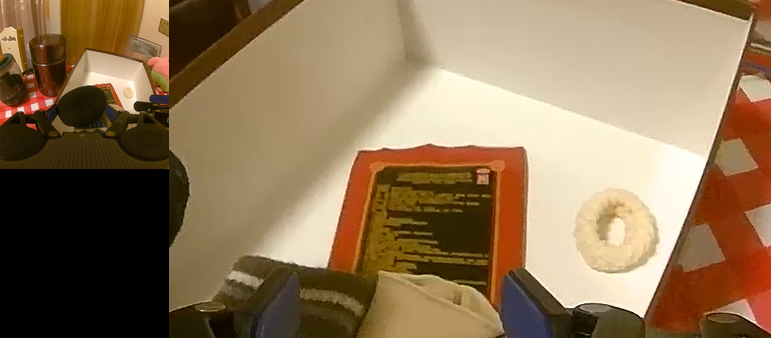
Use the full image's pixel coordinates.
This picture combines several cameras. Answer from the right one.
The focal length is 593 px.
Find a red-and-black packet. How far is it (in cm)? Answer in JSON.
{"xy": [440, 218], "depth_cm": 33.5}
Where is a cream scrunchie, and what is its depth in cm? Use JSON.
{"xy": [614, 229], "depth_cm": 31.0}
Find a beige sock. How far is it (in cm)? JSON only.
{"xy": [425, 327], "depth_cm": 27.1}
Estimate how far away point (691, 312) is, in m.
0.269
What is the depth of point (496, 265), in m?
0.308
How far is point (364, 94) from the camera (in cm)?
40.8
